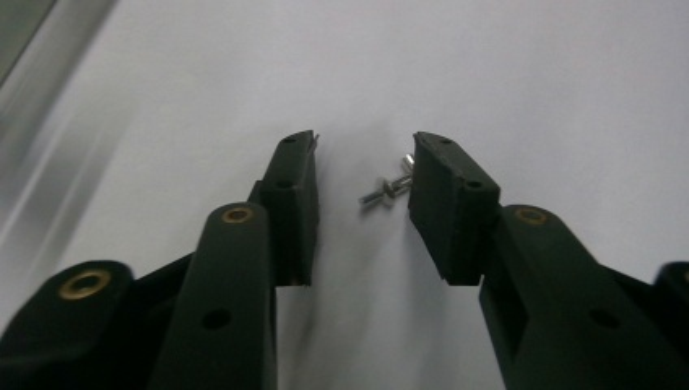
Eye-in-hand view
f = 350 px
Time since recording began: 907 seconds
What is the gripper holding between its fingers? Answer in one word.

Nothing

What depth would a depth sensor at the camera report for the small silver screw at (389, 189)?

4.4 inches.

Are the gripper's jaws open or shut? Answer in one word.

Open

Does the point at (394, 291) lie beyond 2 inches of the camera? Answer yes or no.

Yes.

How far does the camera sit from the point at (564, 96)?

5.0 inches.

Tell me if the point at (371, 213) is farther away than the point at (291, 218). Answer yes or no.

Yes.

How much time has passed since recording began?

907 seconds

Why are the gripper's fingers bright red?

The gripper's fingers aren't red; they are black.

